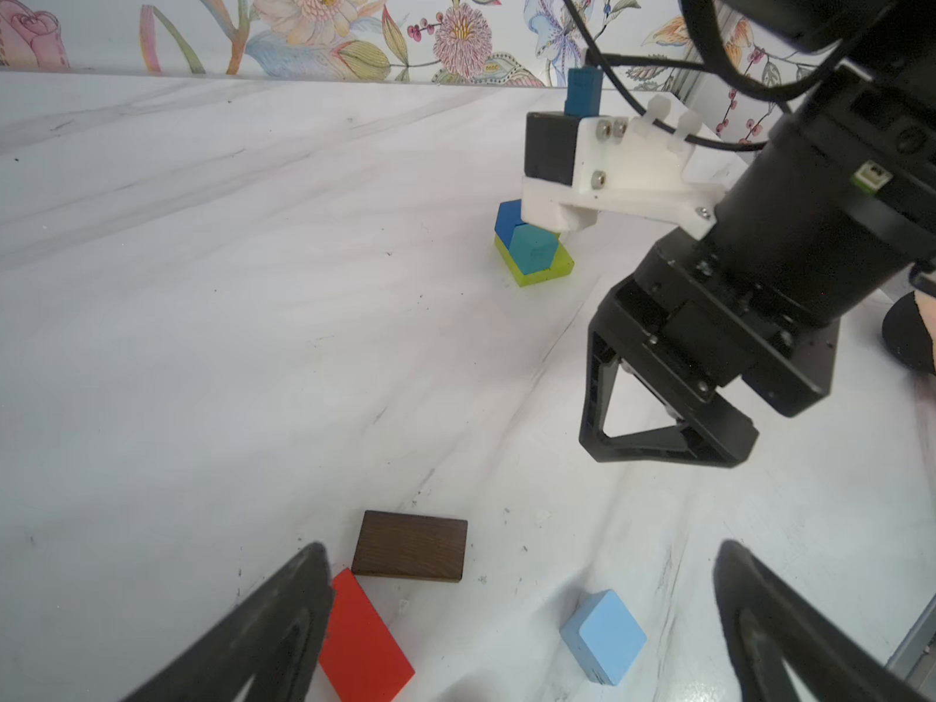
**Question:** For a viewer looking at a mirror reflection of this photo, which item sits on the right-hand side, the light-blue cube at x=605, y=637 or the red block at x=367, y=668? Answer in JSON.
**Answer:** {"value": "the red block"}

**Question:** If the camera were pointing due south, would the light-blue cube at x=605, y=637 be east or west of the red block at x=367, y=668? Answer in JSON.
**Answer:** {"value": "west"}

